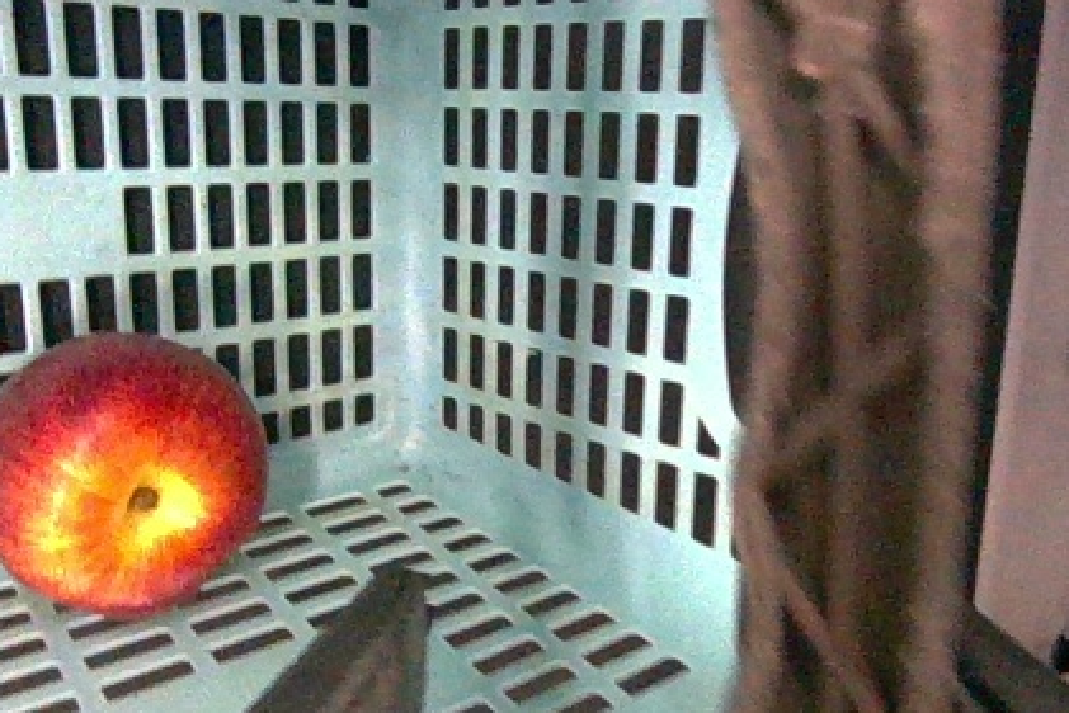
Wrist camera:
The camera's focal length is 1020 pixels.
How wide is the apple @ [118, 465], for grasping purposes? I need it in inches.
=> approx. 3 inches
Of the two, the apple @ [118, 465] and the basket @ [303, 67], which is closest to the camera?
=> the apple
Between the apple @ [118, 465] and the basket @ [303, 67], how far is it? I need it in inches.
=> approx. 6 inches
